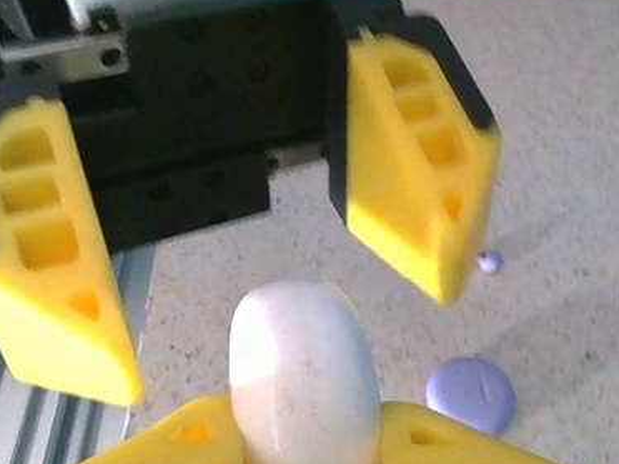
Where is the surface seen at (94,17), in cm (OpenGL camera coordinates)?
(-5.7, 5.6, -16.7)

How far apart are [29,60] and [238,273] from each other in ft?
1.01

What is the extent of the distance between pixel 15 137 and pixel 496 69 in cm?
53.5

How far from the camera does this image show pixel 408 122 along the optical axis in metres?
0.15

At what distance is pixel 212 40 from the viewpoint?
0.16 meters

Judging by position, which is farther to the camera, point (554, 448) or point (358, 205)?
point (554, 448)

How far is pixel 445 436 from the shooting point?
0.08 m

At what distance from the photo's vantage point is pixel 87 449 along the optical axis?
1.232 feet

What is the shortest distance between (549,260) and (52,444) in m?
0.34

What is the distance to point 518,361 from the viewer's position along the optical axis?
1.317ft

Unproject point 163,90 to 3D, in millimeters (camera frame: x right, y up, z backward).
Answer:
(-37, 36, -164)

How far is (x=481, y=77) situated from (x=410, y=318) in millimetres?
270

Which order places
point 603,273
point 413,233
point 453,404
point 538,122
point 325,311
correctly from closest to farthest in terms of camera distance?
point 325,311 < point 413,233 < point 453,404 < point 603,273 < point 538,122

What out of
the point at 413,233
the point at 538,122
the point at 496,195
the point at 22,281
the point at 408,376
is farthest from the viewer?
the point at 538,122

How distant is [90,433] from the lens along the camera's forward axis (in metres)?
0.38

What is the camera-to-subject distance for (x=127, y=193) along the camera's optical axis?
0.567 ft

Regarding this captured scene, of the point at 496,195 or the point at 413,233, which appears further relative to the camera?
the point at 496,195

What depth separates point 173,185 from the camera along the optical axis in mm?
177

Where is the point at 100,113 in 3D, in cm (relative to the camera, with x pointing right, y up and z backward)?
(-5.3, 3.0, -16.4)

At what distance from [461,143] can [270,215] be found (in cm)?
35.0

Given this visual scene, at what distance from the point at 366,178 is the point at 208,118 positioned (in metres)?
0.05

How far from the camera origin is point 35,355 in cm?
12.5
